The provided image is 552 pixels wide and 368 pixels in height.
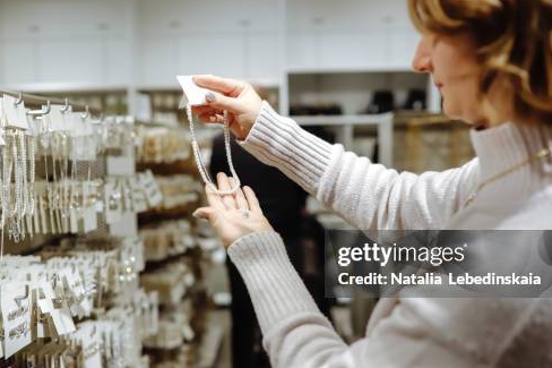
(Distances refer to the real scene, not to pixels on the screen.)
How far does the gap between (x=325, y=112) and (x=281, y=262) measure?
280 centimetres

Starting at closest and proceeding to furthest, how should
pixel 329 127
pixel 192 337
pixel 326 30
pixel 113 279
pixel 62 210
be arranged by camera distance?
pixel 62 210 → pixel 113 279 → pixel 329 127 → pixel 192 337 → pixel 326 30

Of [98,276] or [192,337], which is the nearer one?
[98,276]

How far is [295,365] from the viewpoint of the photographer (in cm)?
61

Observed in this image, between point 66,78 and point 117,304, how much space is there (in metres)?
2.89

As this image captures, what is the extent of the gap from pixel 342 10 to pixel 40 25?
200 centimetres

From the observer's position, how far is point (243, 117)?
0.90 meters

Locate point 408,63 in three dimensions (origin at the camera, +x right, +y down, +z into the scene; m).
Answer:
(0.85, -0.77, 3.70)

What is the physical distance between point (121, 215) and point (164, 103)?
8.45 ft

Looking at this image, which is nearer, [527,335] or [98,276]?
[527,335]

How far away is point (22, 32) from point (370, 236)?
11.8ft

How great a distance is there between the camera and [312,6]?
3725 millimetres

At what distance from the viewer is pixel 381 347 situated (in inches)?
21.5

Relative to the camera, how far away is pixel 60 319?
888 mm

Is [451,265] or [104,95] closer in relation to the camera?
[451,265]

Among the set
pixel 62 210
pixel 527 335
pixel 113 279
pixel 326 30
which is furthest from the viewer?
pixel 326 30

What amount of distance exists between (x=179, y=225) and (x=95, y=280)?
98cm

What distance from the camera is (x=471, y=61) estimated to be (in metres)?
0.58

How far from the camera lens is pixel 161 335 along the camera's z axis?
1.87 metres

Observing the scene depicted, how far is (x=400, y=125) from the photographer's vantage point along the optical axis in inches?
77.7

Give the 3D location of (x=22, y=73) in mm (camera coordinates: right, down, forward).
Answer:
(-1702, -743, 3796)

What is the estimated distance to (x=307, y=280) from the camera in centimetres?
108

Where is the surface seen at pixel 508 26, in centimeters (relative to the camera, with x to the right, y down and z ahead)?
(22, -15, 54)
